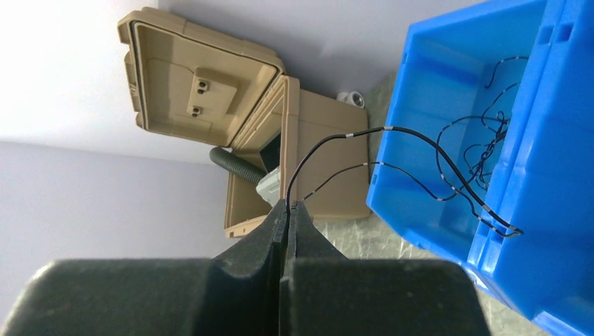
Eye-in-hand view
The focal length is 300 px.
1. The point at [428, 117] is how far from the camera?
34.8cm
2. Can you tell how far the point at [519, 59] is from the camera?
30.8cm
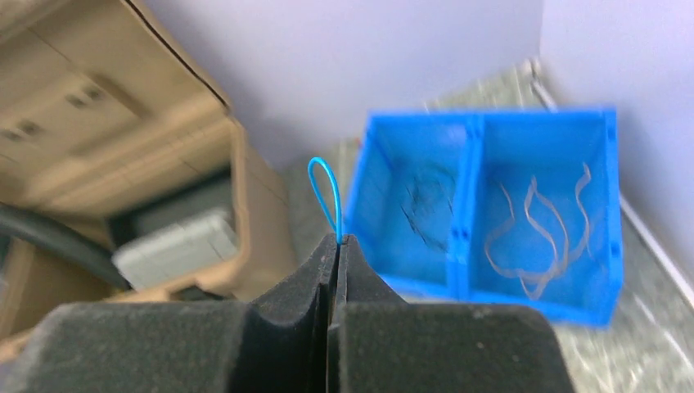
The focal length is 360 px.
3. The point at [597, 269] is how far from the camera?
38.1cm
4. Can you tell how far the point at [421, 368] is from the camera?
2.9cm
